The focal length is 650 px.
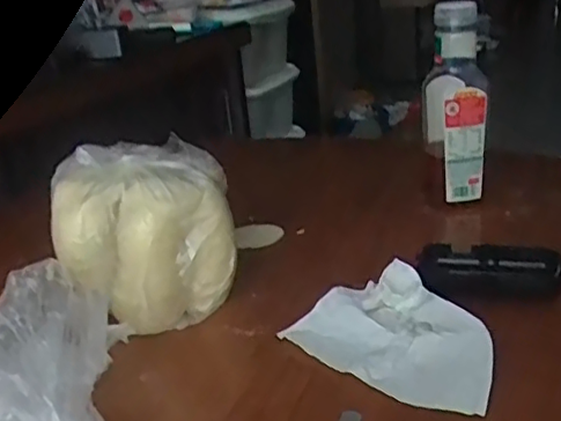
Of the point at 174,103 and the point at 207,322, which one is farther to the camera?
the point at 174,103

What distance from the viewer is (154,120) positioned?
56.60 inches

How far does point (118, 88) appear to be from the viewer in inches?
55.44

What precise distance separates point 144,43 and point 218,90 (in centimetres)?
19.0

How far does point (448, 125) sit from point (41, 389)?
0.462 metres

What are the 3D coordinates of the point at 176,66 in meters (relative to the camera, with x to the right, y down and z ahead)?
(-0.224, -0.310, 1.414)

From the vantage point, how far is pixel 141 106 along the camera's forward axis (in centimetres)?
143.2

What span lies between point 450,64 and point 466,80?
2.4cm

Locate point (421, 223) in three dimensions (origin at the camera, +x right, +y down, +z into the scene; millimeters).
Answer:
(145, 14, 663)

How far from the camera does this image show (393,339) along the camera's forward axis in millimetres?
457

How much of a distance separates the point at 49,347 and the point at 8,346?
2.7 centimetres

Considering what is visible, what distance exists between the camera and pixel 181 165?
1.750 ft

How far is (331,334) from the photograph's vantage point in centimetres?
47.9

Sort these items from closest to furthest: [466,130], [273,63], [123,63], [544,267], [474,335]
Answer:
[474,335]
[544,267]
[466,130]
[123,63]
[273,63]

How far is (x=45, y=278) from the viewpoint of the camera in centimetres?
42.8

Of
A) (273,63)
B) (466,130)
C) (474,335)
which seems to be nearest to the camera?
(474,335)

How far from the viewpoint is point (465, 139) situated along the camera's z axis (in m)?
0.653

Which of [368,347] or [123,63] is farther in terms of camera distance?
[123,63]

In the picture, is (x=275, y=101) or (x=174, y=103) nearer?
(x=174, y=103)

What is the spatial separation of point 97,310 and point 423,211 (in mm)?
380

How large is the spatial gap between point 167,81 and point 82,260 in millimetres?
964

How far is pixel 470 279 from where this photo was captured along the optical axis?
0.532 meters

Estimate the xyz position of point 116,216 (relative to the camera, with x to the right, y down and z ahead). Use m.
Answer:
(-0.124, 0.005, 0.498)
